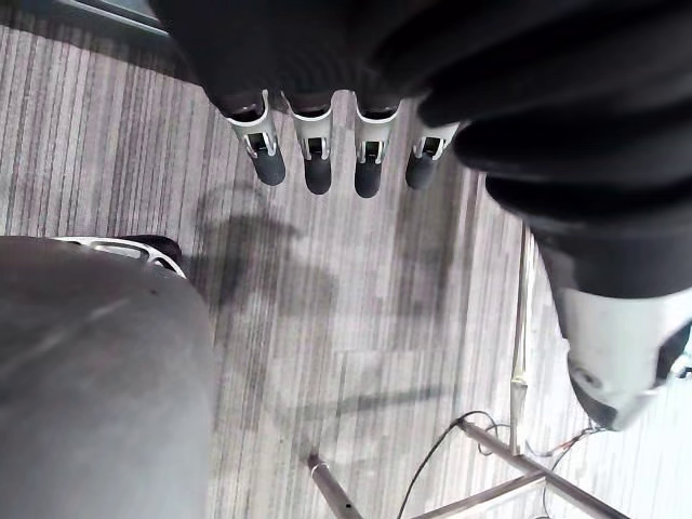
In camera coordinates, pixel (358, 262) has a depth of 683 millimeters.
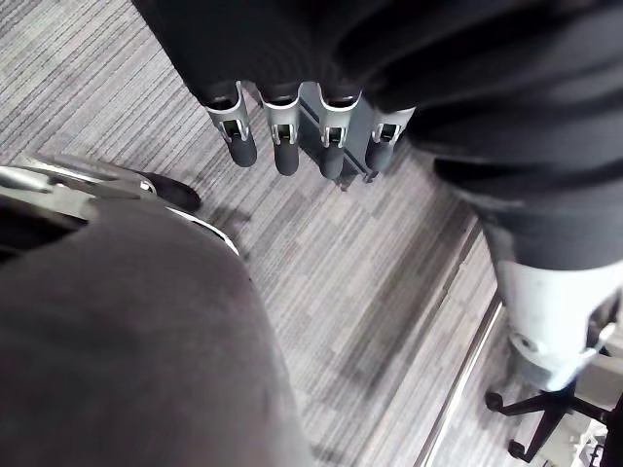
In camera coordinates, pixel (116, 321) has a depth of 90 millimeters.
